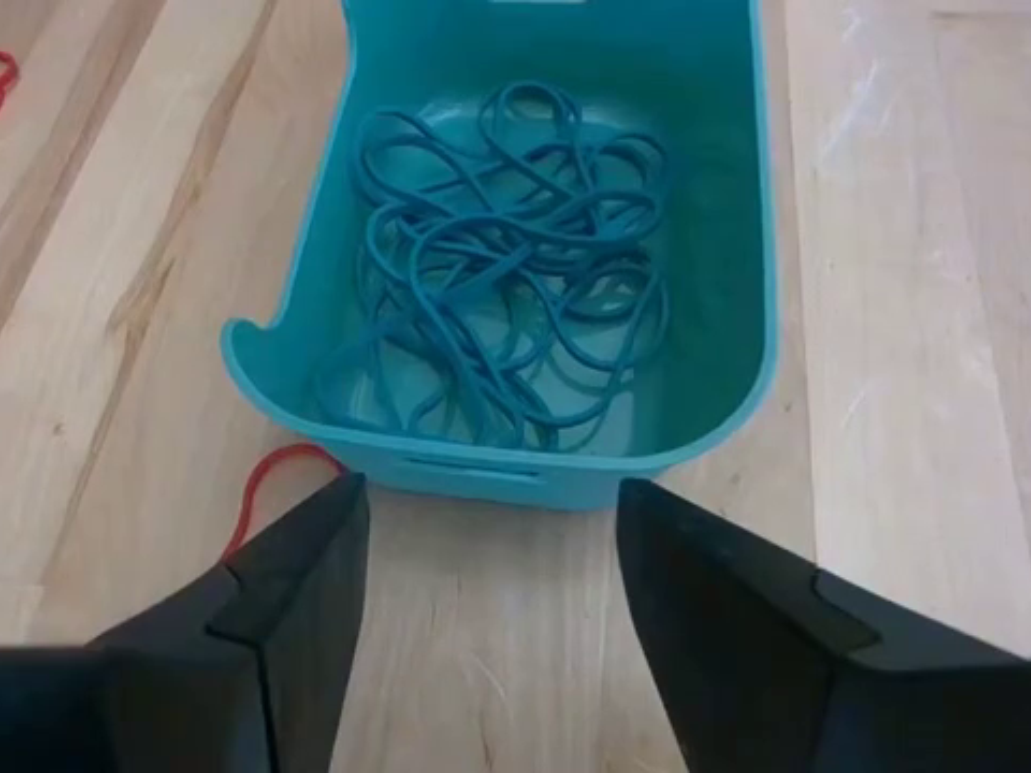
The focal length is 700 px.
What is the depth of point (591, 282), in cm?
19.5
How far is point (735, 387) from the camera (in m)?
0.130
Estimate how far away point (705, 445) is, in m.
0.116
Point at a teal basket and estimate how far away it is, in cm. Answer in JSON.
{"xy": [654, 61], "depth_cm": 20.0}
